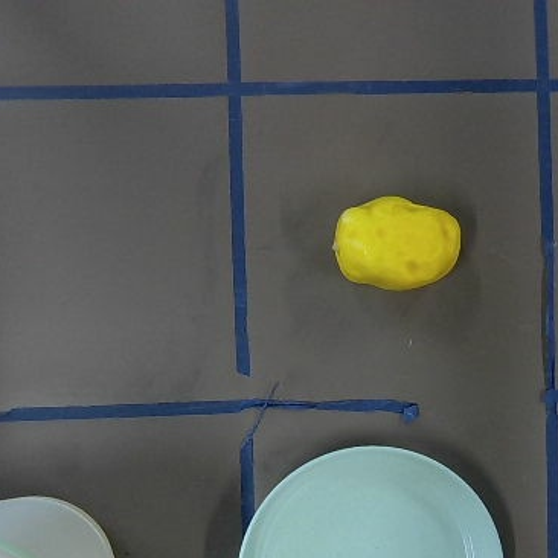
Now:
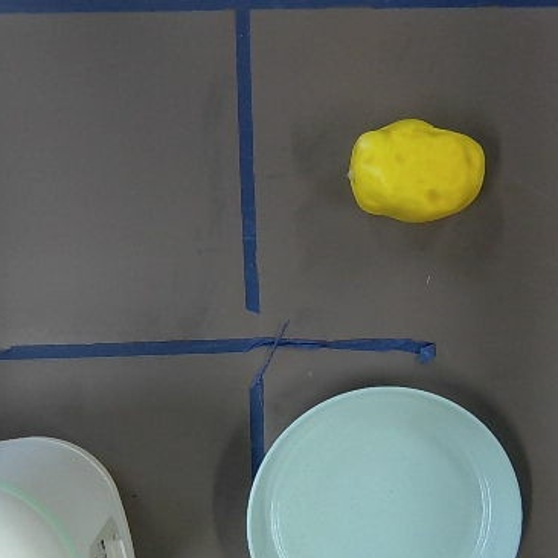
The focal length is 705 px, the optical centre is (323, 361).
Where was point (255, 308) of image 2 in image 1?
[245, 371]
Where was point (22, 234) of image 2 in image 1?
[25, 302]
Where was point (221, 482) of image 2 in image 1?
[212, 540]
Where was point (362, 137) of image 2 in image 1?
[345, 213]
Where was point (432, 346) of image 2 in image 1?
[415, 407]
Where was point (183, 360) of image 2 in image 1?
[177, 421]
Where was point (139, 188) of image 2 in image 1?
[137, 259]
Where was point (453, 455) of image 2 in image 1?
[437, 512]
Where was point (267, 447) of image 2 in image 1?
[257, 505]
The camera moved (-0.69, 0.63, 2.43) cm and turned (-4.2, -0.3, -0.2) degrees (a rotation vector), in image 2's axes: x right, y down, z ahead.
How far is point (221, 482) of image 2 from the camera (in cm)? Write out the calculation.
Same point in image 1: (212, 540)
Lens distortion: small
With the camera's turn undone = (212, 540) rotated by (4.2, 0.3, 0.2) degrees = (217, 485)
Parallax in x = 217 - 221 = -4 px, too small to triangulate
Estimated depth ≈ 52.2 cm
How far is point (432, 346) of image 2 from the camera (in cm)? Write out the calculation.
Same point in image 1: (415, 407)
Lens distortion: small
With the camera's turn undone = (415, 407) rotated by (4.2, 0.3, 0.2) degrees = (418, 356)
Parallax in x = 418 - 432 = -14 px
Pixels from centre = 418 - 323 = 95 px
Depth = (focal length × move right - pixels from centre × move ahead) / parallax = (705 × (-0.69) - 95 × 2.43) / (-14) = (-486.45 - 230.85) / (-14) = -717.3 / (-14) = 51.2 cm
